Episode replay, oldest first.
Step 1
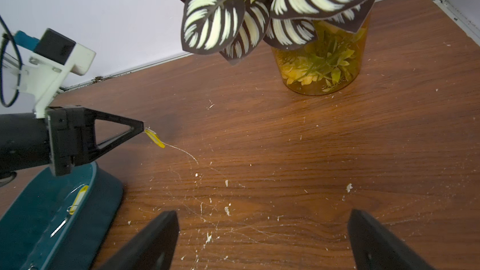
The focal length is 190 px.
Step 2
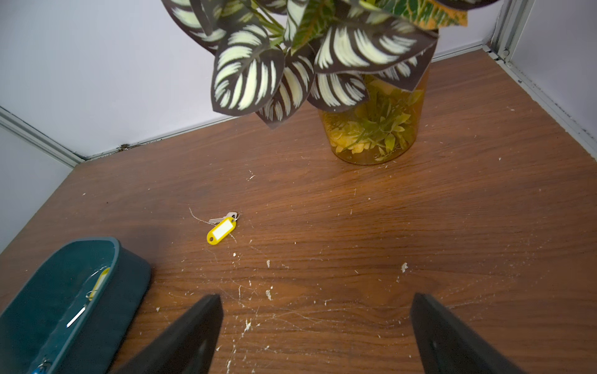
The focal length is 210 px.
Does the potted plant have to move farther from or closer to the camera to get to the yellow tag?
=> farther
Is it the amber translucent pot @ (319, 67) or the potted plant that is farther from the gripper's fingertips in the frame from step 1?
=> amber translucent pot
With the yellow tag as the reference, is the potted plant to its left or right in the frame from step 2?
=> right
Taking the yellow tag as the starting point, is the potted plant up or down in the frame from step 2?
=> up
